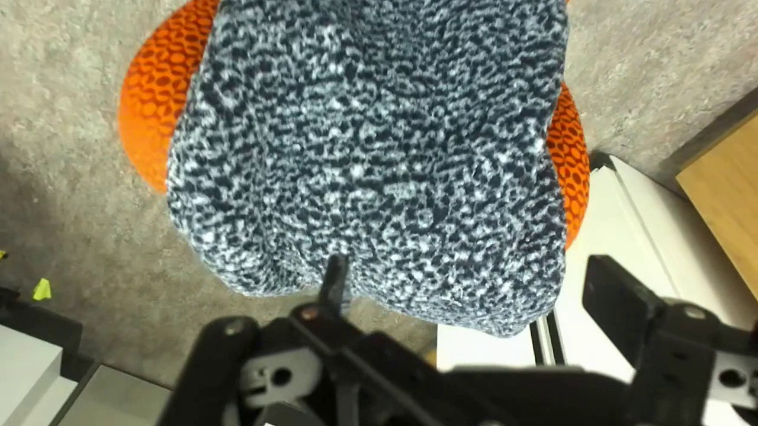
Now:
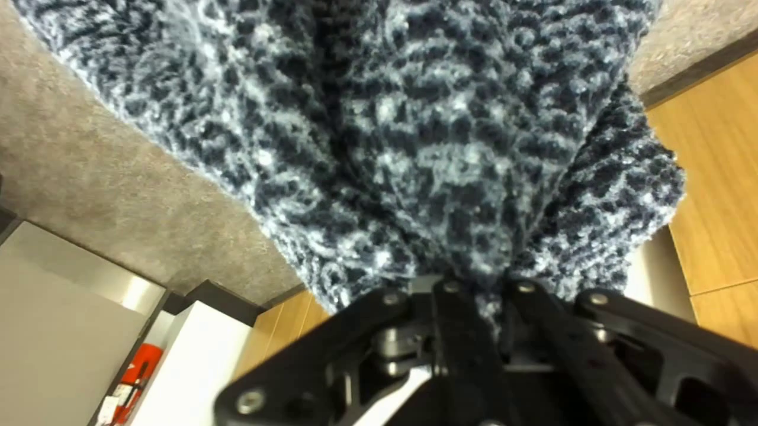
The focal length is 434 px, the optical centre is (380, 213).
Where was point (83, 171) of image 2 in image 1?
[154, 309]
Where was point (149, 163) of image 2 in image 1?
[213, 292]
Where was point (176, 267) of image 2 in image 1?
hidden
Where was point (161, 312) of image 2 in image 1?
out of view
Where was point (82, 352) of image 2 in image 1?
out of view
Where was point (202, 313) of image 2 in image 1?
out of view
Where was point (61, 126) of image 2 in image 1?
[135, 272]
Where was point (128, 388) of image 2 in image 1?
out of view
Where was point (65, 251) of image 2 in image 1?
[138, 389]
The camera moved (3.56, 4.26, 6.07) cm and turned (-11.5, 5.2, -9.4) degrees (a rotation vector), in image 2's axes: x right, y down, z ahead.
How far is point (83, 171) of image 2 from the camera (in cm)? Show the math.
In image 1: (154, 309)
Lens distortion: small
Corrected for the turn = (154, 309) rotated by (11.5, -5.2, 9.4) degrees = (99, 181)
Disparity in x = 99 - 83 = 16 px
Pixels from centre = 99 - 380 = -281 px
Depth = (focal length · move right - pixels from centre · move ahead) / disparity = (434 · 3.56 - (-281) · 6.07) / 16 = (1545.04 - (-1705.67)) / 16 = 3250.71 / 16 = 203.2 cm
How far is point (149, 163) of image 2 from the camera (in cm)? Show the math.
In image 1: (213, 292)
Lens distortion: small
Corrected for the turn = (213, 292) rotated by (11.5, -5.2, 9.4) degrees = (164, 173)
Disparity in x = 164 - 149 = 15 px
Pixels from centre = 164 - 380 = -216 px
Depth = (focal length · move right - pixels from centre · move ahead) / disparity = (434 · 3.56 - (-216) · 6.07) / 15 = (1545.04 - (-1311.12)) / 15 = 2856.16 / 15 = 190.4 cm
